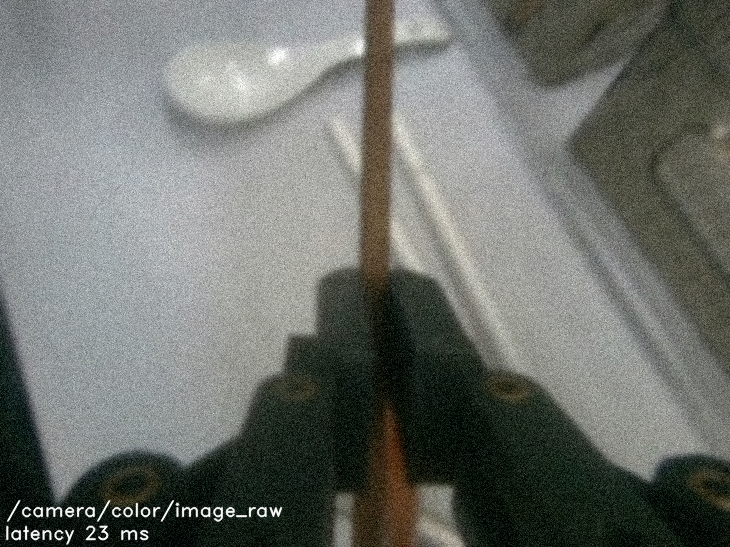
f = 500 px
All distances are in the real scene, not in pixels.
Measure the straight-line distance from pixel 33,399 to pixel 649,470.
Approximately 23.9 centimeters
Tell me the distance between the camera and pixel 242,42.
Approximately 23.7 centimeters
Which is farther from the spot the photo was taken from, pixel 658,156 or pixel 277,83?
Pixel 277,83
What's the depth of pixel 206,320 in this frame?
Approximately 19.8 centimeters
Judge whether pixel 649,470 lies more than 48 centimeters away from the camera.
Nope
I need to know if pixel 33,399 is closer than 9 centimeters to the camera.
Nope
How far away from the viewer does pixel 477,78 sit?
Approximately 23.9 centimeters
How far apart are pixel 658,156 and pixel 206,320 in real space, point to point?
Approximately 18.2 centimeters
